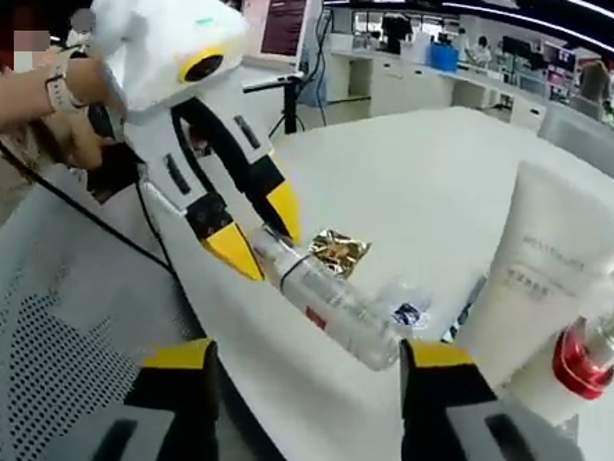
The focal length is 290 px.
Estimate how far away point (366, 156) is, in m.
0.545
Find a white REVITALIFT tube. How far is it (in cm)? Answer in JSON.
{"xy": [532, 265], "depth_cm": 9.4}
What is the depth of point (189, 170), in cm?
16.2
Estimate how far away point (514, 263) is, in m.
0.100
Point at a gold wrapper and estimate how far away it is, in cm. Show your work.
Position in the image: (342, 252)
Opposite edges: (313, 239), (358, 261)
Apparent size = √((358 - 313)² + (261 - 239)²) = 50 px
True size ≈ 5.9 cm
Distance from the camera = focal length · true size / apparent size = 290 · 5.9 / 50 = 34.2 cm
